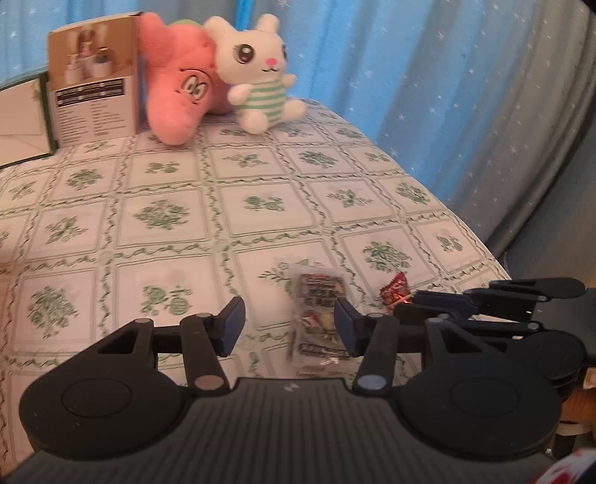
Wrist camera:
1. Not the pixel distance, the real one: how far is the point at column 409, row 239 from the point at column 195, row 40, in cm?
approx. 38.8 cm
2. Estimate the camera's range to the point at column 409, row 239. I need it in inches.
approx. 11.1 in
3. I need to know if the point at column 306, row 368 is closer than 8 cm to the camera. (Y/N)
N
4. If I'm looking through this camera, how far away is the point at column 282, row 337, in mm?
approx. 181 mm
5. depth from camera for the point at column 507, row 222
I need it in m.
approx. 0.908 m
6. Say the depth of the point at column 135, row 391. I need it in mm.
approx. 50 mm
